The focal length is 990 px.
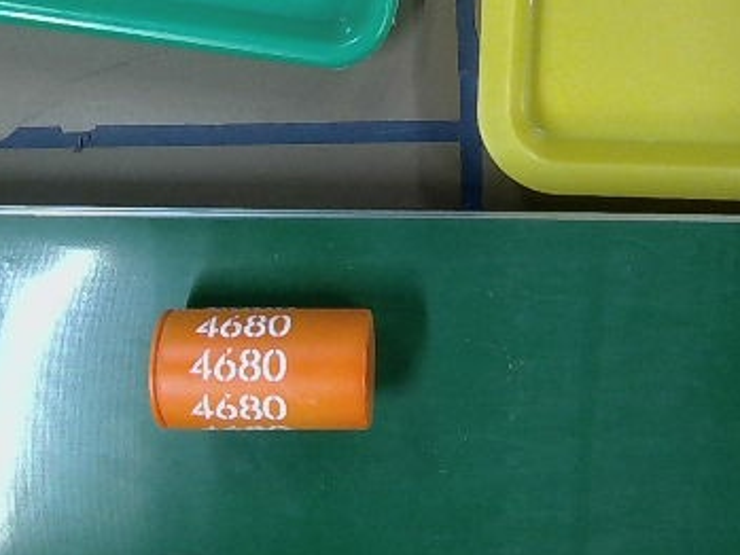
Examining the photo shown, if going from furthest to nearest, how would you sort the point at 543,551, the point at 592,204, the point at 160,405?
the point at 592,204, the point at 543,551, the point at 160,405

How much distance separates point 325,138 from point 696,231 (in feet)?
0.567

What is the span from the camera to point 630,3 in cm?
43.3

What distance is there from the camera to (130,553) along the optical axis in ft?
1.385

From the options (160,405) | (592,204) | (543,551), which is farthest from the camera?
(592,204)

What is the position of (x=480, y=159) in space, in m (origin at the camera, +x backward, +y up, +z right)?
(-0.452, 0.054, 0.051)

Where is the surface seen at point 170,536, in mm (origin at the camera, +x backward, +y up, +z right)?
(-420, -107, -82)

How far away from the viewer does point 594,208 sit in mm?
450

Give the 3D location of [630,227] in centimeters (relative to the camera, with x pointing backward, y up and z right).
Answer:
(-38.4, 2.0, 10.3)

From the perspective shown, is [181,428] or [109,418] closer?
[181,428]

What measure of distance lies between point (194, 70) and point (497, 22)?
0.142 m

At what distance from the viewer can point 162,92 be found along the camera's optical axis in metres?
0.458

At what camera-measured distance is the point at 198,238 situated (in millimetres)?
398

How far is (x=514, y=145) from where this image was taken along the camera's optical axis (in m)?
0.420

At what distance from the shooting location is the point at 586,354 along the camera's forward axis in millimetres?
394

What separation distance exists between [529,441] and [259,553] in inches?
4.76

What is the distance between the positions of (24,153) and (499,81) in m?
0.224

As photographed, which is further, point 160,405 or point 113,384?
point 113,384

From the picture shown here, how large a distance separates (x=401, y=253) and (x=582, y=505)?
0.127 m

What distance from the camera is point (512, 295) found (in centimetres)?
39.2

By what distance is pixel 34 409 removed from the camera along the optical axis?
0.414m

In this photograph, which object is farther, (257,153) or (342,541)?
(257,153)

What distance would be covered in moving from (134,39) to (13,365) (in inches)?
5.73
